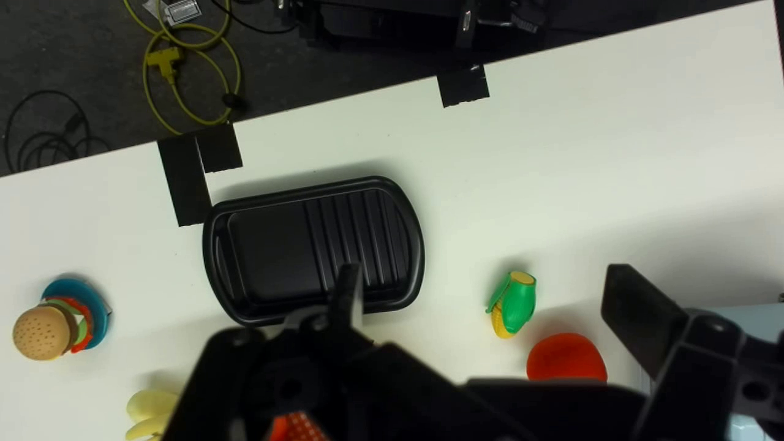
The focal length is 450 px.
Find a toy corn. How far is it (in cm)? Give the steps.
Pixel: (513, 303)
Endpoints: (493, 329), (533, 277)
Span in pixels = √((533 - 493)² + (329 - 277)²) = 66 px
True span ≈ 7.2 cm
Depth = focal length · true span / span in pixels = 450 · 7.2 / 66 = 49.1 cm
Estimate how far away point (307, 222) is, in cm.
52.7
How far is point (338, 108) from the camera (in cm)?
50.4
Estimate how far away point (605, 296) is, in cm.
16.0
